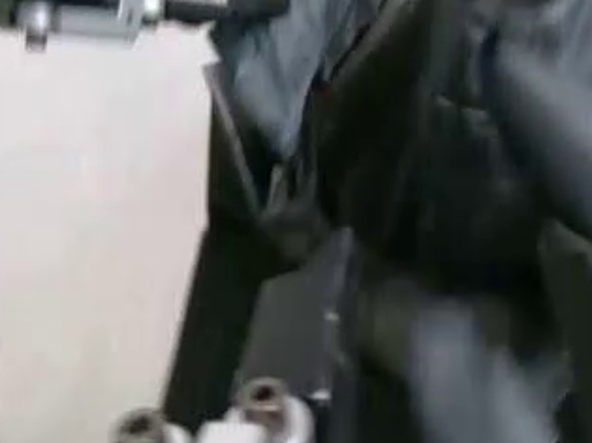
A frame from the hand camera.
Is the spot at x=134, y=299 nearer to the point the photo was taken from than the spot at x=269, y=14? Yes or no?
No
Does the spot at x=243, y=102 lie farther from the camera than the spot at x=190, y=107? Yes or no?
No
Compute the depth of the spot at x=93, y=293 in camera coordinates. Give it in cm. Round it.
About 65cm
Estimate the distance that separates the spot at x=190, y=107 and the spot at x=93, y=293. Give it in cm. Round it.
About 19cm
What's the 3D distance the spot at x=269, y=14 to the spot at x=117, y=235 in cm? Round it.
About 40cm
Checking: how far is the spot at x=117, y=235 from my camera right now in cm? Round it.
About 63cm
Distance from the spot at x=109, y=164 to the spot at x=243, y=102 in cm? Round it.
About 38cm
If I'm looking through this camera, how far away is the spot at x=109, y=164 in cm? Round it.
About 62cm
